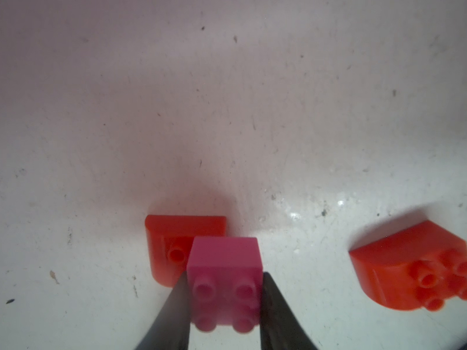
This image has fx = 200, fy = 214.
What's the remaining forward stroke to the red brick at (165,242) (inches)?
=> Close to 0.6 inches.
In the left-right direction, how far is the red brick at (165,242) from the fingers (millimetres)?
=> 30 millimetres left, approximately.
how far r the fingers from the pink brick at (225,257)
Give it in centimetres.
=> Approximately 2.1 centimetres.
